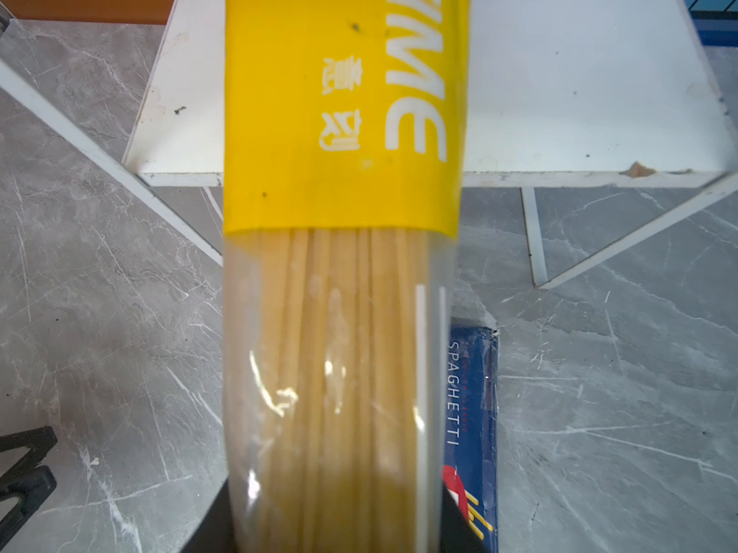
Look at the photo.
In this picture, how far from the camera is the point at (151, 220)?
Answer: approx. 32.4 cm
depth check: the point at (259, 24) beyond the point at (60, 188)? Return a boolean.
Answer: false
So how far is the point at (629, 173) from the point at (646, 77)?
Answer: approx. 5.3 cm
